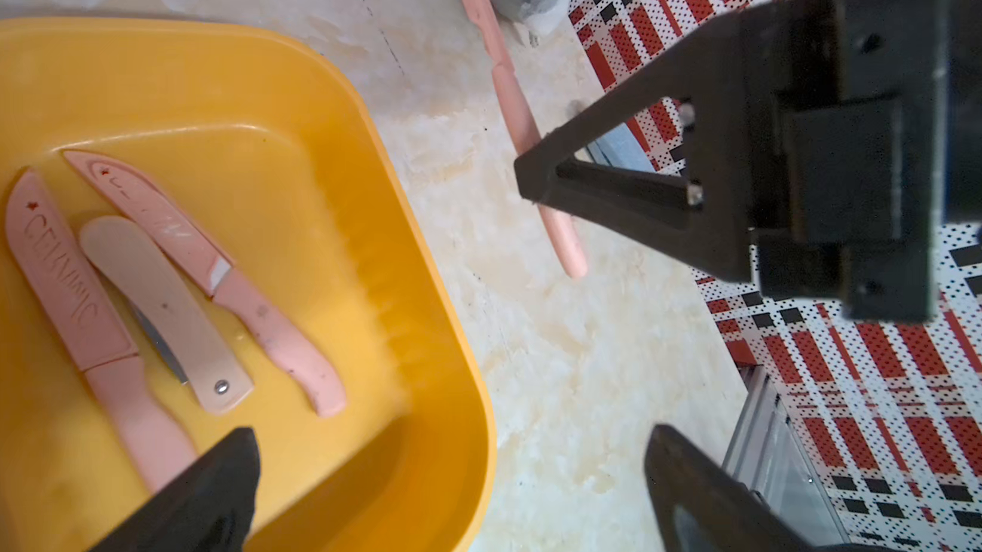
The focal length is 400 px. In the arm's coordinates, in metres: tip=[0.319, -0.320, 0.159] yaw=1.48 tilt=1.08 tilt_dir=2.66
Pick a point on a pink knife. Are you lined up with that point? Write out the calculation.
Pink knife: pixel (123, 184)
Where the gripper would land if lowered straight down: (277, 447)
Offset right in the picture: about -0.094 m
Offset up in the picture: about 0.105 m
Picture right, in the arm's axes = (cos(yaw), sin(yaw)) = (cos(1.48), sin(1.48)) = (0.091, 0.996)
Picture up, in the arm's axes = (-sin(yaw), cos(yaw)) = (-0.996, 0.091)
Move = offset right * picture right + offset up * picture up = -0.094 * (0.091, 0.996) + 0.105 * (-0.996, 0.091) = (-0.113, -0.084) m
Goal = tip + move = (0.319, -0.320) + (-0.113, -0.084) = (0.206, -0.404) m
Length of the move = sqrt((-0.113)^2 + (-0.084)^2) = 0.141 m
Lined up (within 0.02 m)? 0.141 >= 0.02, so no
